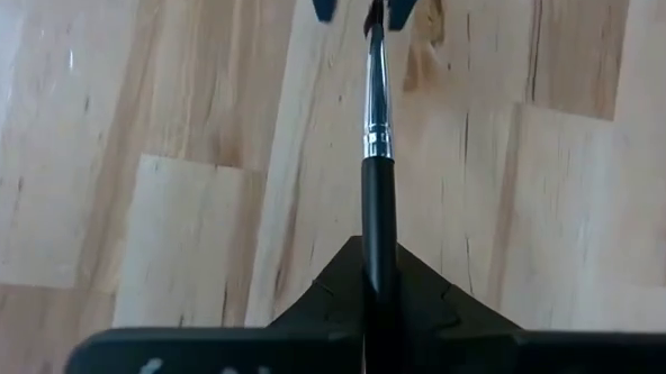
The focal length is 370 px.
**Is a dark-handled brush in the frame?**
yes

